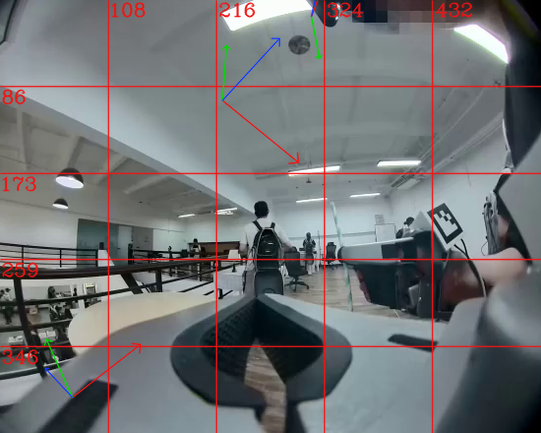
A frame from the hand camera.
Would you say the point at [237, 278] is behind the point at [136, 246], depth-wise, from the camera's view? No
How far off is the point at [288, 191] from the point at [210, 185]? 4.34 m
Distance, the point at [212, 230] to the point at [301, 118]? 5.55 m
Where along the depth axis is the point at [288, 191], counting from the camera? 6.24 m
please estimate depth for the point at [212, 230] 6.40 m
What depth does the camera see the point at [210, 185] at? 2.31 m
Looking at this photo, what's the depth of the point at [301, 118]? 2.79 m
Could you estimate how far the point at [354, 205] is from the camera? 6.51 m
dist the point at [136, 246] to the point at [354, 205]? 10.33 m
